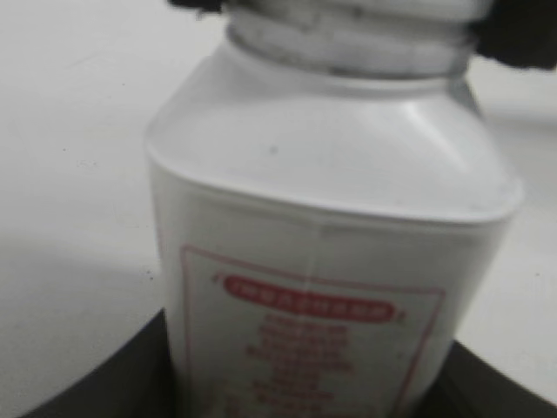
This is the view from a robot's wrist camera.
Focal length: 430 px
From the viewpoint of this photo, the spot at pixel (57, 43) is 302 mm away.
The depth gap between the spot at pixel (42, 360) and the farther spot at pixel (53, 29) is 204 mm.
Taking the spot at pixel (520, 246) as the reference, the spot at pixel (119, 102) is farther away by 68 mm.
